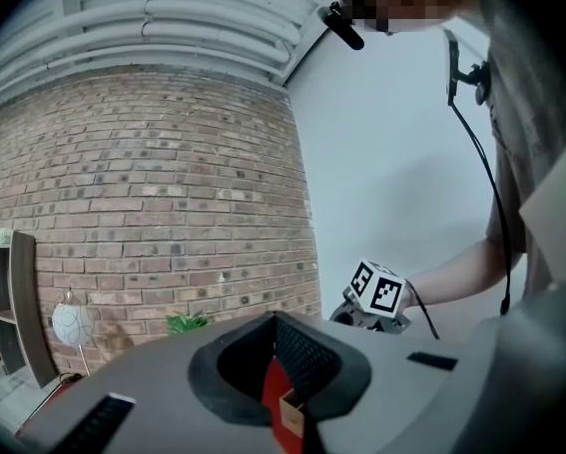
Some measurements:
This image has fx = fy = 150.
1. I want the depth gap: how far behind pixel 151,222 is pixel 325,154? Give it in centimetres. Just the number.
36.5
2. I want the depth gap: how far behind pixel 342,285 is pixel 317,199? Give it in centimetres. Just the number.
16.5
3. I want the depth gap: how far behind pixel 229,284 is pixel 354,249? Give it in centimetres. Just the number.
10.2
4. What is the distance between the camera and pixel 200,184? Give it in centimetres. Just the number.
59.0
5. Determine the distance from pixel 229,284 to pixel 151,222. Give it in centimetres. Just the number.
40.0
6. How far apart are pixel 325,154 and pixel 354,249 in real space, point to point? Give it in centimetres. Just the number.
54.8
